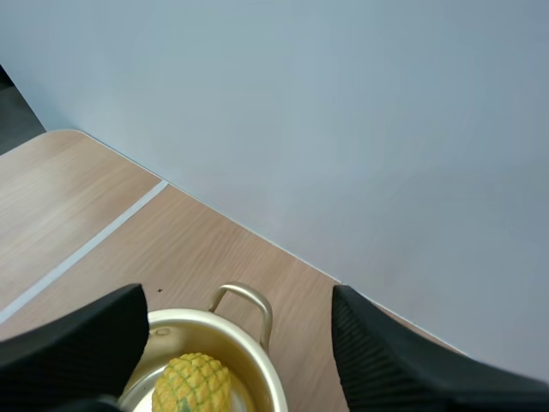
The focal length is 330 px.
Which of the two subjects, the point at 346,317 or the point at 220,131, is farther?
the point at 220,131

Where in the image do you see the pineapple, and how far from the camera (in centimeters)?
(193, 383), 22.9 centimeters

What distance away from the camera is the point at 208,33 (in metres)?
0.234

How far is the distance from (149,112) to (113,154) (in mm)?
159

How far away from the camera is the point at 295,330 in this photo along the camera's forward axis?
32.9 cm

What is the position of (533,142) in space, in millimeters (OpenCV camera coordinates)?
(127, -33, 163)

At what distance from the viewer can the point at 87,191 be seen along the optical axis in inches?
16.89

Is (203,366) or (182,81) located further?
(182,81)

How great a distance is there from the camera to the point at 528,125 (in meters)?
0.159

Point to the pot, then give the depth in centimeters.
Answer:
(250, 339), 24.9 centimeters

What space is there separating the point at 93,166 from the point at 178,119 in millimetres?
205

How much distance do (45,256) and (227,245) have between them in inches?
7.96

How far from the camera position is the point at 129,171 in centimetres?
45.7

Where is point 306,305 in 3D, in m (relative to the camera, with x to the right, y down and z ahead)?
(0.031, 0.100, 0.346)

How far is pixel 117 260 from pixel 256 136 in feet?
0.716

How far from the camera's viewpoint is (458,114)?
174 mm

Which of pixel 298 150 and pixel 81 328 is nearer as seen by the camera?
pixel 81 328

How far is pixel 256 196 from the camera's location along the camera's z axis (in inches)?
13.50

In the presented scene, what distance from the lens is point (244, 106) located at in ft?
0.867
